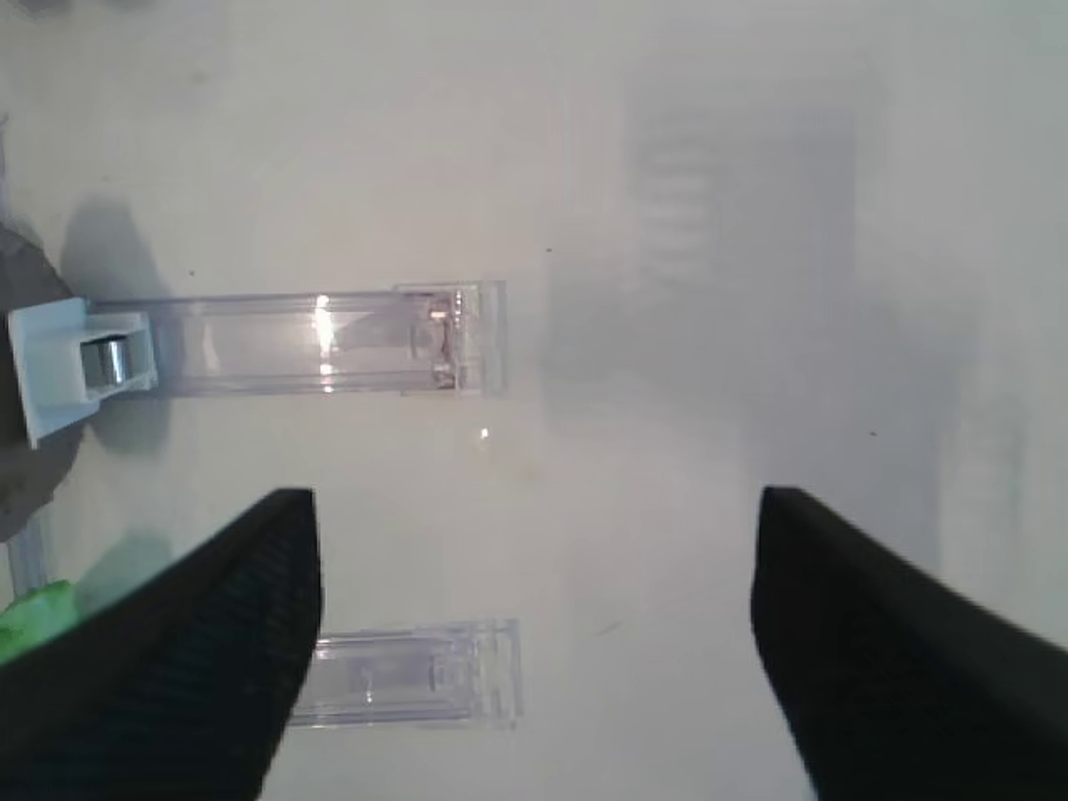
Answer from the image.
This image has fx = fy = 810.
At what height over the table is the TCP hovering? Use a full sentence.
The fingertips are 16.4 cm off the table.
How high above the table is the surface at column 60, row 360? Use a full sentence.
Relative to the table, the height of the surface at column 60, row 360 is 4.3 cm.
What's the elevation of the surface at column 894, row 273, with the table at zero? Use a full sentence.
Relative to the table, the height of the surface at column 894, row 273 is 0.0 cm.
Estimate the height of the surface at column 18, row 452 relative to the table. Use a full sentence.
Measured up from the table, the surface at column 18, row 452 is at 5.0 cm.
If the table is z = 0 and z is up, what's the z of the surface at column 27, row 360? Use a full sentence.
Relative to the table, the height of the surface at column 27, row 360 is 4.8 cm.
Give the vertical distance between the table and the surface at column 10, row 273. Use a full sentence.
Measured up from the table, the surface at column 10, row 273 is at 4.4 cm.
